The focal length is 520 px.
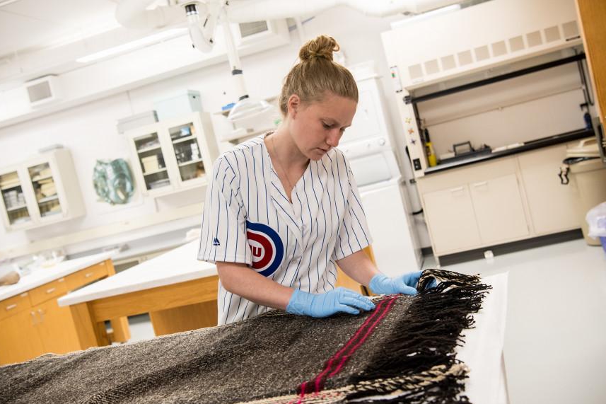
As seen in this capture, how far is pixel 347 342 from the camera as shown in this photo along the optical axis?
1071 millimetres

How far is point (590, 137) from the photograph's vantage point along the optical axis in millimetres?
4779

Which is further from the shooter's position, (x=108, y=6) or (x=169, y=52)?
(x=169, y=52)

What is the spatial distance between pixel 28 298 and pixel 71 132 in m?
3.13

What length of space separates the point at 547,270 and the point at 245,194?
11.8ft

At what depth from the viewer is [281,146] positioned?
1.57 meters

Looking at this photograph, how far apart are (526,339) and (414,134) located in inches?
103

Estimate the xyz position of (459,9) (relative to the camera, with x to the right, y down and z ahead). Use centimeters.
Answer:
(157, -192, 520)

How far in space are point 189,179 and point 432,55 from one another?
3057 millimetres

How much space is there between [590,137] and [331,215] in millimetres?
4107

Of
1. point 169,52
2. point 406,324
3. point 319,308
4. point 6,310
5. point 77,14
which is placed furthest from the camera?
point 169,52

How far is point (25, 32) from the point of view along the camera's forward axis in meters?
5.02

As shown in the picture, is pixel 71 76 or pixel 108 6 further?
pixel 71 76

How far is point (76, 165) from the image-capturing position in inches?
271

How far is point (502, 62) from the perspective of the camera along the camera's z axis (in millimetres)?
4923

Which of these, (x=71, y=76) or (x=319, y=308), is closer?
(x=319, y=308)

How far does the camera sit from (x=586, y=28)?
273cm

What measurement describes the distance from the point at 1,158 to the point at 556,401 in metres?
7.28

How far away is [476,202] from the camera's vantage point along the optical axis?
509 centimetres

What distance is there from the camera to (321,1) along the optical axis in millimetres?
4943

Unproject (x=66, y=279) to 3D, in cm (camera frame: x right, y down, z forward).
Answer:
(-217, 71, 479)

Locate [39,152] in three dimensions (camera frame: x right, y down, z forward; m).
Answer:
(-3.38, -0.64, 6.69)

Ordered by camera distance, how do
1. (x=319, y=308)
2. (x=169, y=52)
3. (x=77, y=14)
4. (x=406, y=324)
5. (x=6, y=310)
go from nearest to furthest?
1. (x=406, y=324)
2. (x=319, y=308)
3. (x=6, y=310)
4. (x=77, y=14)
5. (x=169, y=52)
